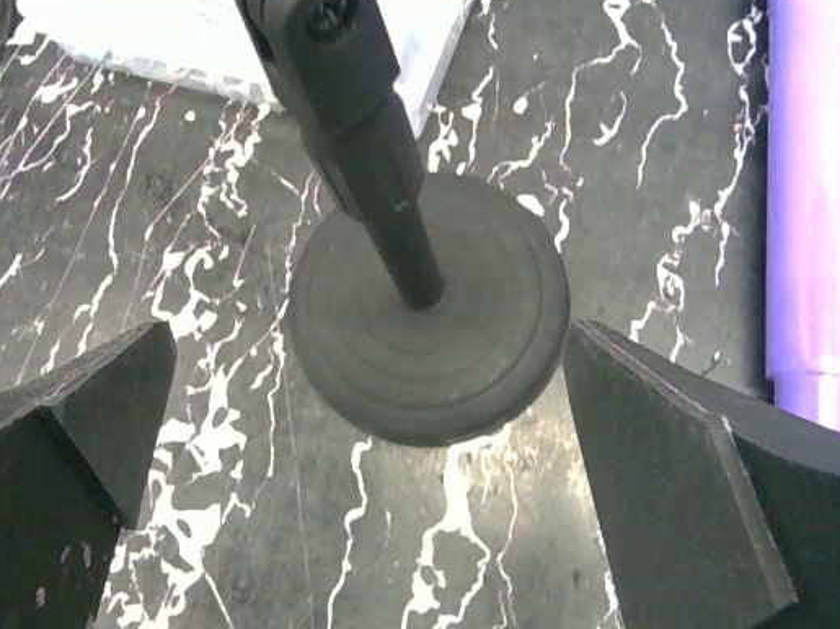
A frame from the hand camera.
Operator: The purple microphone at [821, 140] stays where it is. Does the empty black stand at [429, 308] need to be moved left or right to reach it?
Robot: right
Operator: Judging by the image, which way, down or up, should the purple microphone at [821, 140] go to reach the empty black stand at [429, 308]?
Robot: down
